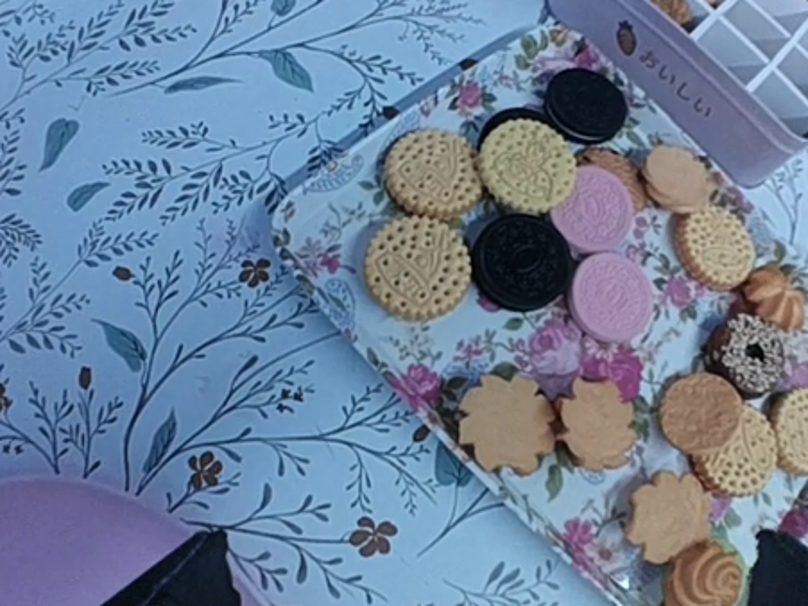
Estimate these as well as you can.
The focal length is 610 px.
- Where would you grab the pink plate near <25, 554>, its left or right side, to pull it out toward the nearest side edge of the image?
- left
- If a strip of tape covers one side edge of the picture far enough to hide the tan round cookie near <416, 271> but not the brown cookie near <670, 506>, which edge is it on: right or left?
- left
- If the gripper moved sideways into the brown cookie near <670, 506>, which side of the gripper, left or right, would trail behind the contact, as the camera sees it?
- left
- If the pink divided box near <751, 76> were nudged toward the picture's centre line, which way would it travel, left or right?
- left
